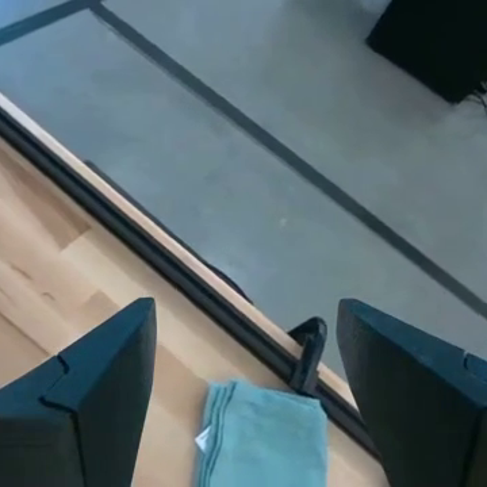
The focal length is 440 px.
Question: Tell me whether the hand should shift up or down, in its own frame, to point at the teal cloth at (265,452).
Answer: down

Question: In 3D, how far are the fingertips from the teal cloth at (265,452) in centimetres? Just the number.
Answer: 33.7

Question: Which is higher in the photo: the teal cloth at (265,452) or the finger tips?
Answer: the finger tips

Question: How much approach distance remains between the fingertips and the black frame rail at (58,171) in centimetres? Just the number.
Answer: 36.5

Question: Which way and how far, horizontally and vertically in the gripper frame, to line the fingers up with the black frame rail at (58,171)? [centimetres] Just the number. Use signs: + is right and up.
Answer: (-17.9, -3.8)

